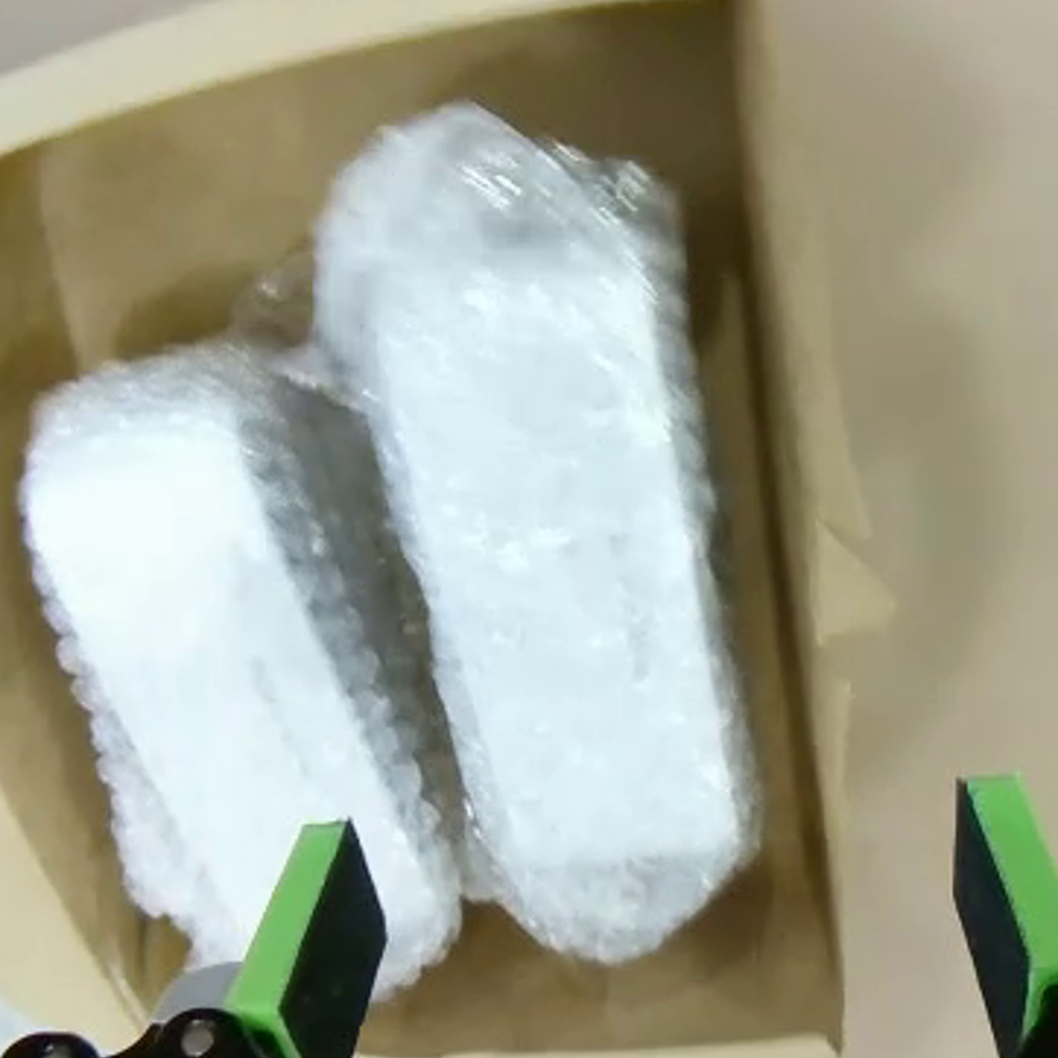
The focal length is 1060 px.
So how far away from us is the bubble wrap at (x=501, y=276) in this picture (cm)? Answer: 17.3
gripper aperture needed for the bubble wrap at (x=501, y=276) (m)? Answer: 0.055
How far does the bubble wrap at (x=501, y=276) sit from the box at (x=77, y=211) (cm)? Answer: 14.5
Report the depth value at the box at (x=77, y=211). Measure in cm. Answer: 23.9
